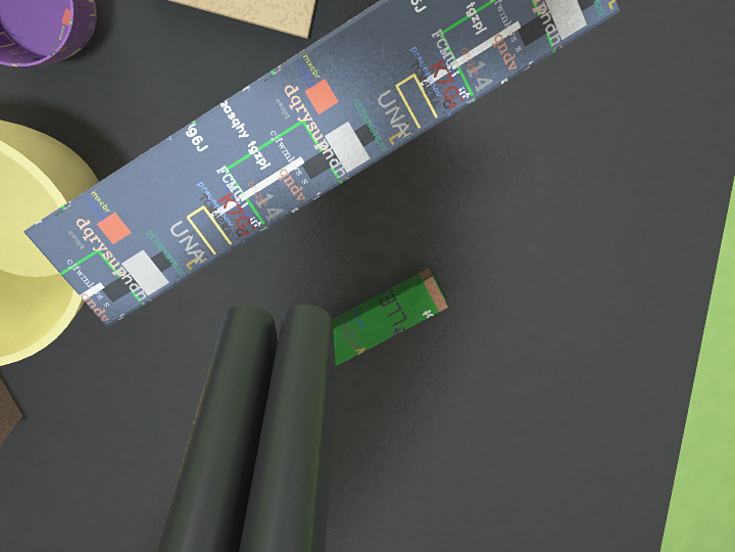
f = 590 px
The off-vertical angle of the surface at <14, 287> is 16°.
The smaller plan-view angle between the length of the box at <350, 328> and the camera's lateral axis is 28°.
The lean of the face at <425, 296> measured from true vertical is 90°.
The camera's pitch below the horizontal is 69°.
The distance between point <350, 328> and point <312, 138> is 10.2 inches.
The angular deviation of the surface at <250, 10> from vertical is 90°.
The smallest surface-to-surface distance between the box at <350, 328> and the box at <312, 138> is 4.8 inches.
